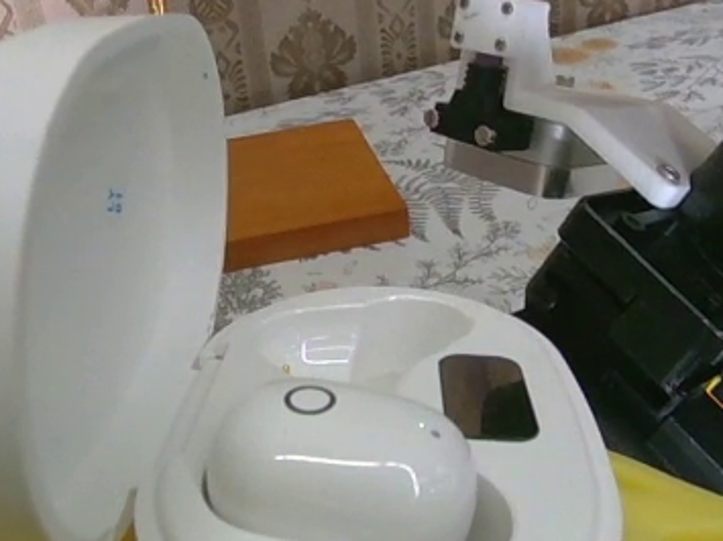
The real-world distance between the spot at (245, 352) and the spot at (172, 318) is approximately 0.9cm.
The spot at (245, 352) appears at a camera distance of 8.5cm.
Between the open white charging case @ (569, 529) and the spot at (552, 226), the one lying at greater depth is the spot at (552, 226).
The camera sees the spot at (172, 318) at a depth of 8.6cm.
